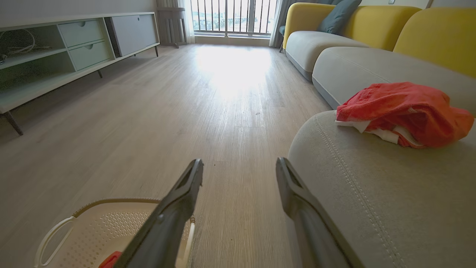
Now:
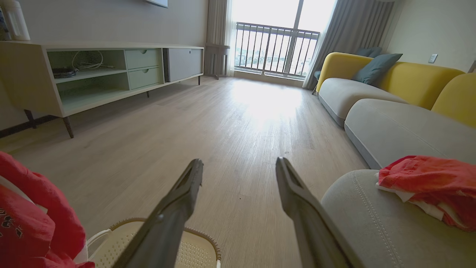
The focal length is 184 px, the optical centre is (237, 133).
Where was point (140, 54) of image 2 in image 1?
[78, 27]
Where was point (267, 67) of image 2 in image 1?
[229, 28]
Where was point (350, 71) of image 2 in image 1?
[314, 22]
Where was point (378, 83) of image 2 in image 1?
[342, 31]
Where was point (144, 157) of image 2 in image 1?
[106, 141]
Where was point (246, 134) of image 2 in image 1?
[215, 101]
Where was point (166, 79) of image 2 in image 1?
[117, 54]
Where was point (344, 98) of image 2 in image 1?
[309, 50]
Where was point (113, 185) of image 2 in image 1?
[76, 175]
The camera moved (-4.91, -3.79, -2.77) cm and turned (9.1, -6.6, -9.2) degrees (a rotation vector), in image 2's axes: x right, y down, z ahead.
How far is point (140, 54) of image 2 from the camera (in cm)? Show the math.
Match in image 1: (78, 27)
Lens distortion: too large to triangulate
Depth ≈ 147.3 cm
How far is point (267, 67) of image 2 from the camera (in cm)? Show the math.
Match in image 1: (229, 28)
Lens distortion: small
Corrected for the turn = (229, 28) rotated by (-9.1, 6.6, 9.2) degrees = (264, 65)
Parallax in x = 264 − 267 = -3 px, too small to triangulate
Depth ≈ 391.3 cm
